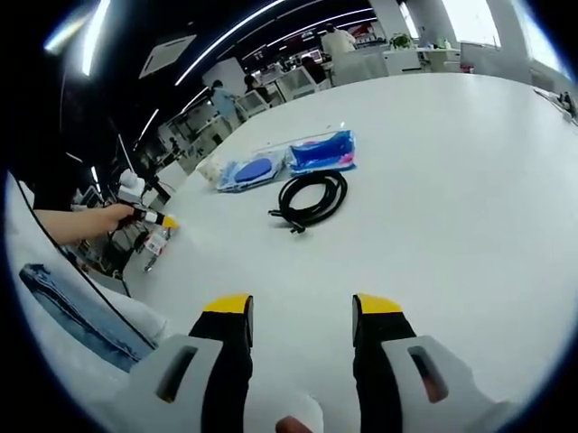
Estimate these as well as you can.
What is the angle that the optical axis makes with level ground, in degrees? Approx. 39°.
